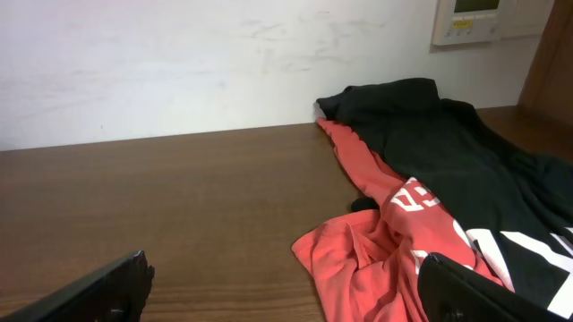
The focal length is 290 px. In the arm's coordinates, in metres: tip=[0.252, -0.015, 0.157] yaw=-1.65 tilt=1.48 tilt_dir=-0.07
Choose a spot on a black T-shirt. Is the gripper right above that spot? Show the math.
Black T-shirt: pixel (448, 142)
Going straight down, the gripper lands: below the picture
Error right in the picture ≈ 0.245 m
Error up in the picture ≈ 0.346 m
Picture right, in the arm's axes = (cos(yaw), sin(yaw)) = (cos(-1.65), sin(-1.65)) = (-0.079, -0.997)
Picture up, in the arm's axes = (-sin(yaw), cos(yaw)) = (0.997, -0.079)
Move = error right * picture right + error up * picture up = 0.245 * (-0.079, -0.997) + 0.346 * (0.997, -0.079) = (0.326, -0.272) m
Target = tip + move = (0.252, -0.015) + (0.326, -0.272) = (0.578, -0.287) m
Length of the move = sqrt(0.326^2 + (-0.272)^2) = 0.425 m
Lined up (within 0.02 m)? 0.425 >= 0.02, so no
